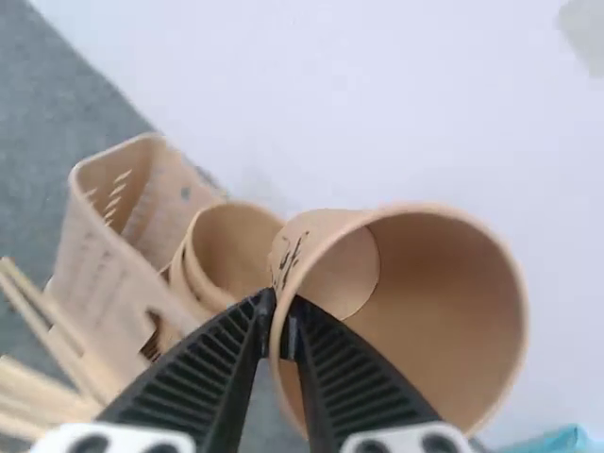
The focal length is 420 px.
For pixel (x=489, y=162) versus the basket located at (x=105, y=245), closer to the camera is the basket located at (x=105, y=245).
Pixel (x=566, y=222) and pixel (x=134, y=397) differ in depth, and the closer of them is pixel (x=134, y=397).
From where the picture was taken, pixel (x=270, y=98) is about 400 mm away.
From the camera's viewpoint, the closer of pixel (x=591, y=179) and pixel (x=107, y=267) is pixel (x=107, y=267).
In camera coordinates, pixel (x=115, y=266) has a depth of 256 mm.
